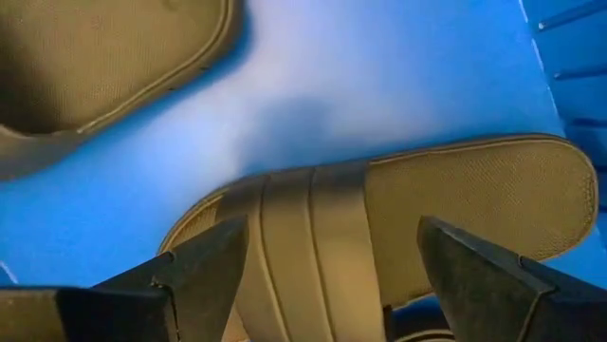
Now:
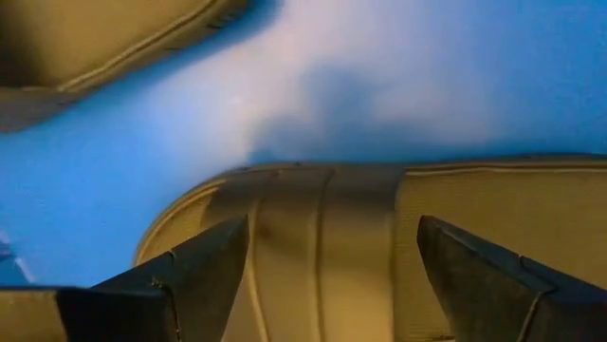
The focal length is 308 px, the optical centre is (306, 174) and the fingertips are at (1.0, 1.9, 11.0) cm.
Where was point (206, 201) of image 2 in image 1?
[215, 207]
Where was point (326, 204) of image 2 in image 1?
[314, 195]
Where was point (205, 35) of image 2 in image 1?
[196, 75]
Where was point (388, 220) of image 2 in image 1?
[362, 201]
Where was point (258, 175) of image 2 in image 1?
[255, 180]
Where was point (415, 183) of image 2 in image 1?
[378, 170]
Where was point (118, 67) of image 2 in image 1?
[129, 108]
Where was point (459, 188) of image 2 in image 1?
[412, 169]
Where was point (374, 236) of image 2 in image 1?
[354, 214]
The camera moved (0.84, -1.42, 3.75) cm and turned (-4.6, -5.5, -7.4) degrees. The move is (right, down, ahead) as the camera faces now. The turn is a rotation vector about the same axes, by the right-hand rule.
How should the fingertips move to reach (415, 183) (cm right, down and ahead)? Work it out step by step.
In image 1: (378, 170)
Lens distortion: small
Corrected for the turn = (378, 170) rotated by (4.6, 5.5, 7.4) degrees = (412, 156)
Parallax in y = 156 - 183 = -27 px
Pixels from centre = 156 - 174 = -18 px
Depth = (focal length · move down - pixels from centre · move ahead) / parallax = (308 · (-1.42) - (-18) · 3.75) / (-27) = (-437.36 - (-67.5)) / (-27) = -369.86 / (-27) = 13.7 cm
Right of the camera = (x - centre x) · depth / focal length = (415 - 306) · 13.7 / 308 = 4.8 cm
Down from the camera = (y - centre y) · depth / focal length = (183 - 174) · 13.7 / 308 = 0.4 cm
Offset = (right, down, depth) - fingertips = (4.8, 0.4, 13.7) - (1.0, 1.9, 11.0) = (3.8, -1.5, 2.7) cm
Would the fingertips close on that exact spot? no
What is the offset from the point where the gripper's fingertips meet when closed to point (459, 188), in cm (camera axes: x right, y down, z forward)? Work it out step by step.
In image 1: (412, 169)
Lens distortion: small
Corrected for the turn = (412, 169) rotated by (4.6, 5.5, 7.4) degrees = (448, 160)
Parallax in y = 160 - 188 = -28 px
Pixels from centre = 160 - 174 = -14 px
Depth = (focal length · move down - pixels from centre · move ahead) / parallax = (308 · (-1.42) - (-14) · 3.75) / (-28) = (-437.36 - (-52.5)) / (-28) = -384.86 / (-28) = 13.7 cm
Right of the camera = (x - centre x) · depth / focal length = (459 - 306) · 13.7 / 308 = 6.8 cm
Down from the camera = (y - centre y) · depth / focal length = (188 - 174) · 13.7 / 308 = 0.6 cm
Offset = (right, down, depth) - fingertips = (6.8, 0.6, 13.7) - (1.0, 1.9, 11.0) = (5.8, -1.3, 2.7) cm
Would the fingertips close on that exact spot? no
